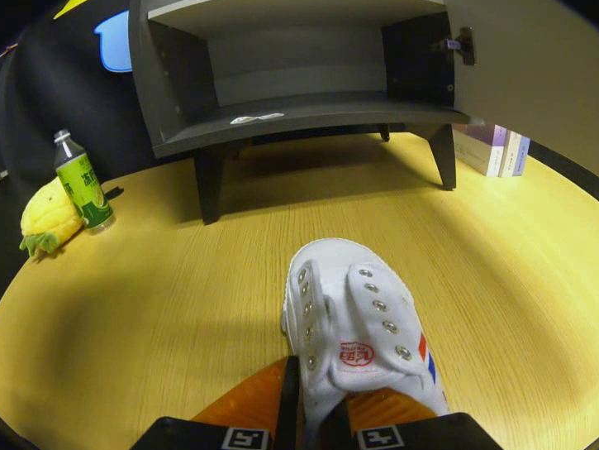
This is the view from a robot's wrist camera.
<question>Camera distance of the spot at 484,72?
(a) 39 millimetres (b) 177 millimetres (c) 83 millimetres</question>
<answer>(b)</answer>
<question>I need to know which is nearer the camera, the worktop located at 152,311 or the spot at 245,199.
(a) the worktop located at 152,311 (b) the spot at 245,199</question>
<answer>(a)</answer>
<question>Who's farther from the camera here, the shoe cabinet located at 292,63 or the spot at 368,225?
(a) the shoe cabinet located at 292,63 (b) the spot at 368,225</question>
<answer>(a)</answer>
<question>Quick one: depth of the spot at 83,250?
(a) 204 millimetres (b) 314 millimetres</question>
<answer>(b)</answer>
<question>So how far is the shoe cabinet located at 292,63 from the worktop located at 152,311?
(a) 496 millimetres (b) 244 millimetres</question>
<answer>(a)</answer>
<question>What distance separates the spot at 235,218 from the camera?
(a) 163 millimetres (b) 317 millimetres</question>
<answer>(b)</answer>
